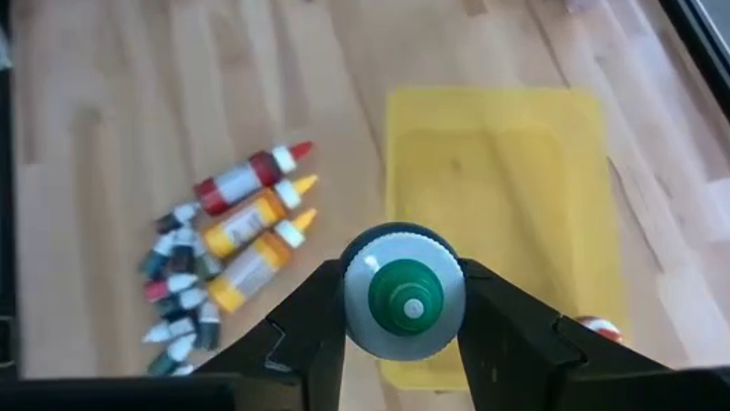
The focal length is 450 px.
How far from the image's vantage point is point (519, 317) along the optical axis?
0.08 meters

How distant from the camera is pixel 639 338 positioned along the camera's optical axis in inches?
15.35

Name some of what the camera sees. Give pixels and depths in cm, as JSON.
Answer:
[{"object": "yellow tray", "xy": [506, 182], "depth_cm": 43.9}]

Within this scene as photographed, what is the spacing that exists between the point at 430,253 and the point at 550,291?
353 mm

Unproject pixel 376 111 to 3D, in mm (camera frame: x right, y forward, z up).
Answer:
(12, 469, 99)

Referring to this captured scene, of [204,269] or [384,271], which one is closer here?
[384,271]

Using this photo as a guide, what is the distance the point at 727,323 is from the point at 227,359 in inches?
18.90

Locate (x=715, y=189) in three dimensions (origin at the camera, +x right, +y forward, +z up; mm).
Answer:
(338, 425, 15)

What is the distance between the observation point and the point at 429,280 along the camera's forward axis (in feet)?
0.30

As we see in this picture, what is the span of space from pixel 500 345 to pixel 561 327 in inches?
0.54

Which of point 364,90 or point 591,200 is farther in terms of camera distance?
point 364,90

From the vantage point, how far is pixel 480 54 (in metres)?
0.48

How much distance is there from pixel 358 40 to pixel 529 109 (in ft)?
0.66

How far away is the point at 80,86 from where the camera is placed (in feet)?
1.63

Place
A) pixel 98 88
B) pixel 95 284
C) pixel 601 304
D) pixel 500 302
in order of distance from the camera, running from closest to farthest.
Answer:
1. pixel 500 302
2. pixel 601 304
3. pixel 95 284
4. pixel 98 88

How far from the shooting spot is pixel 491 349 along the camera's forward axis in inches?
3.46

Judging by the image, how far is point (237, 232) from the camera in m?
0.41

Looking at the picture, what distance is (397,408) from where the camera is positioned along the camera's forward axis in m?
0.38
